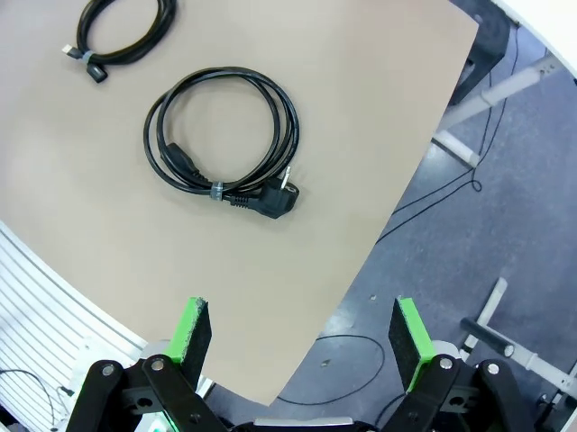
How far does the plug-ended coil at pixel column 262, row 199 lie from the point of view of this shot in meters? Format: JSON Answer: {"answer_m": 0.327}
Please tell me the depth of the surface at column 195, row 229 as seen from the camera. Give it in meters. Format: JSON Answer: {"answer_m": 0.350}
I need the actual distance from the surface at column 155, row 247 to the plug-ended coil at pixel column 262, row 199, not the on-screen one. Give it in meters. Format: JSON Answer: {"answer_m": 0.138}
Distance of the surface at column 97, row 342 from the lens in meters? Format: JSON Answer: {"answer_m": 0.490}
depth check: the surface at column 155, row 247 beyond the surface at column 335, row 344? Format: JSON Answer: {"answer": false}
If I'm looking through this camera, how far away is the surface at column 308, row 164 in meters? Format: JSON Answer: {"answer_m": 0.351}
